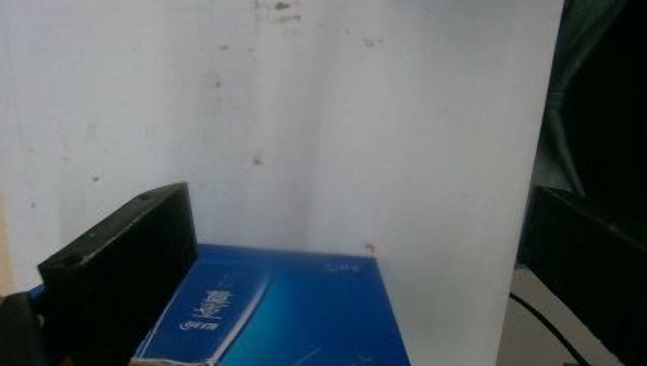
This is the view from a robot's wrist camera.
### How far from the camera would you say the blue box seen at <283, 310> is? Reply in plain English.
The range from the camera to the blue box seen at <283, 310> is 8.7 inches.

### Please tell me the depth of point <16, 264> as seen from the camera. Reply in plain English.
The estimated depth of point <16, 264> from the camera is 12.9 inches.

### Please verify whether the lens is less than 18 inches from point <496, 310>. Write 1 for yes and 0 for no.
1

### Estimate how far point <496, 310> lies from the blue box seen at <283, 310> in the physical scene. Reply in plain English.
The segment joining the blue box seen at <283, 310> and point <496, 310> has a length of 9.4 inches.

### How much distance separates the camera from point <386, 173>? Reply in plain English.
From the lens, point <386, 173> is about 12.1 inches away.

